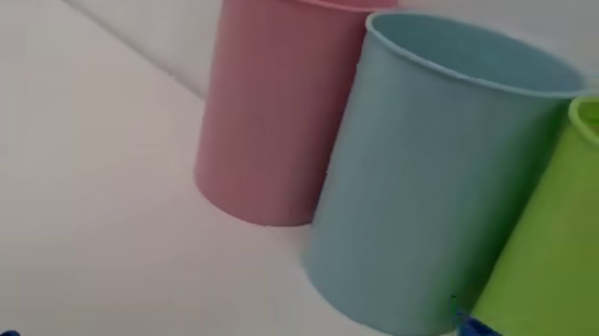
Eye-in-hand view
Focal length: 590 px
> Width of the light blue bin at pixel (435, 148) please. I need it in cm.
14.4 cm
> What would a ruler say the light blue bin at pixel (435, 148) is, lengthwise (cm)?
26.1 cm
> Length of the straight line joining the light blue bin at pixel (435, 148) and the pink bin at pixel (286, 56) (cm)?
15.3 cm
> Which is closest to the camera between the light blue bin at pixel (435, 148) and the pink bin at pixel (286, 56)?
The light blue bin
